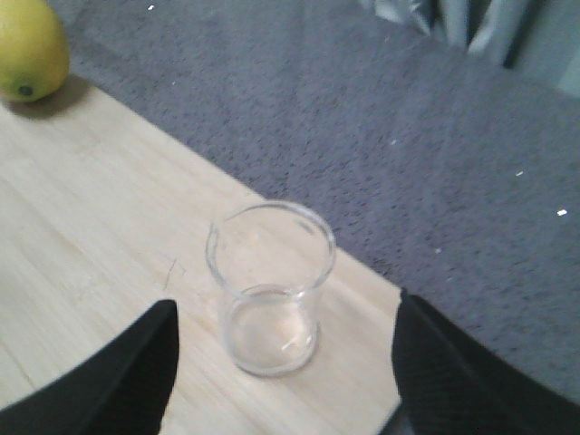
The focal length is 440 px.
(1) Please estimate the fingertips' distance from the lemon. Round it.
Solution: About 0.28 m straight-line.
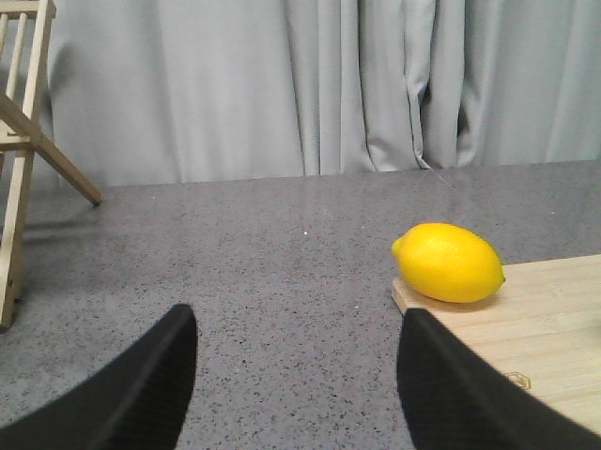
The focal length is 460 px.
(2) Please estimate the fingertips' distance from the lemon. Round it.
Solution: About 0.28 m straight-line.
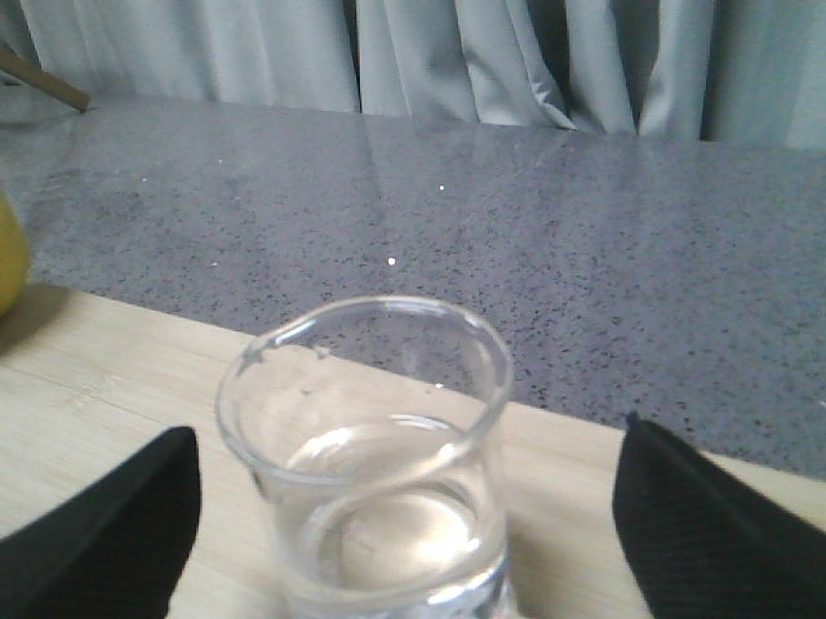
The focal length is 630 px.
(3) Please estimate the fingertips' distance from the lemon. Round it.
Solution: About 0.21 m straight-line.
